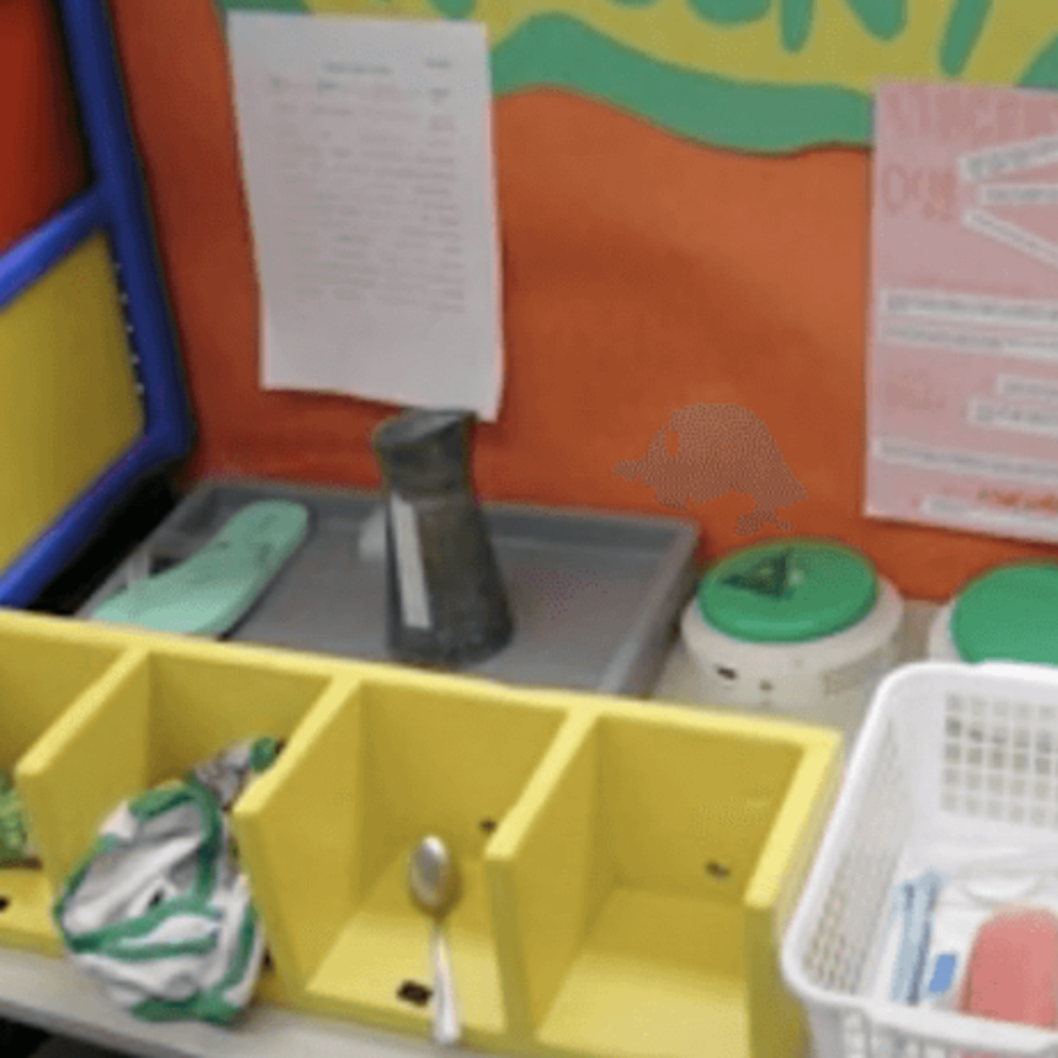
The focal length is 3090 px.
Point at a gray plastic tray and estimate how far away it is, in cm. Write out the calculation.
Location: (539, 550)
Edges: (120, 564), (678, 608)
Apparent size = sqrt((678 - 120)^2 + (608 - 564)^2) = 560 px
Actual size ≈ 35.6 cm
Distance = focal length * actual size / apparent size = 3090 * 35.6 / 560 = 196.4 cm
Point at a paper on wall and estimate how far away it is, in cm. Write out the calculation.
Location: (1036, 310)
Edges: (1036, 92), (1036, 539)
Apparent size = 539 - 92 = 447 px
Actual size ≈ 26.1 cm
Distance = focal length * actual size / apparent size = 3090 * 26.1 / 447 = 180.4 cm
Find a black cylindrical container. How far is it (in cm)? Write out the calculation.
Location: (438, 543)
Edges: (417, 411), (456, 665)
Apparent size = sqrt((456 - 417)^2 + (665 - 411)^2) = 257 px
Actual size ≈ 15.5 cm
Distance = focal length * actual size / apparent size = 3090 * 15.5 / 257 = 186.4 cm
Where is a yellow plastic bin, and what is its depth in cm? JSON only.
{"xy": [340, 820], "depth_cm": 172.2}
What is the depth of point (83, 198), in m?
1.953
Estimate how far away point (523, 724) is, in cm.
171.0
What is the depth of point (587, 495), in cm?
200.9
